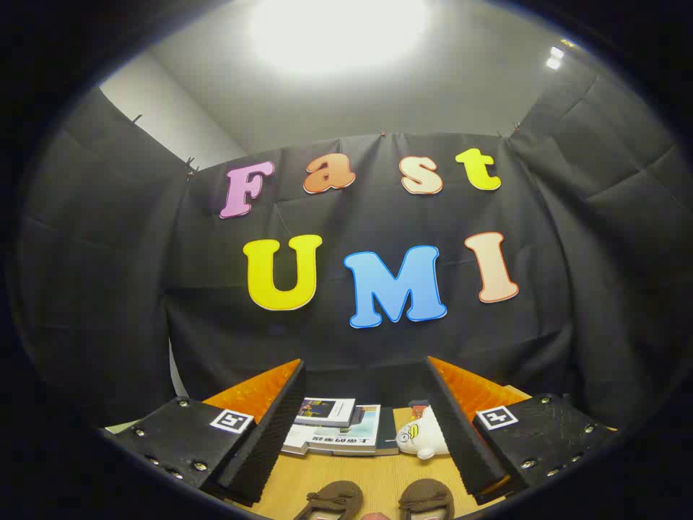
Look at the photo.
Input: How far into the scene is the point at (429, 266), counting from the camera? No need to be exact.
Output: About 83 cm.
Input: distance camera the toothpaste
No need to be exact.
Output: Not visible.
